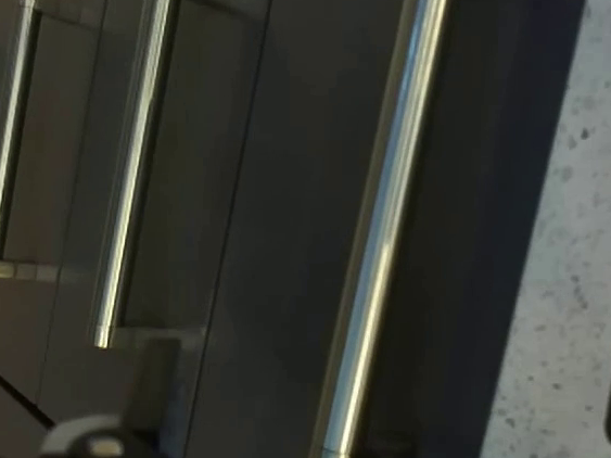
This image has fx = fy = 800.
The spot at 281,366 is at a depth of 30.1 cm.
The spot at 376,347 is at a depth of 23.5 cm.
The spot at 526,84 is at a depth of 24.0 cm.
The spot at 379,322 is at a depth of 23.5 cm.
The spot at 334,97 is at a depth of 30.0 cm.
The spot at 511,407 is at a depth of 20.8 cm.
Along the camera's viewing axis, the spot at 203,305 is 34.5 cm out.
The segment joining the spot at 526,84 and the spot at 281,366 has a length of 13.4 cm.
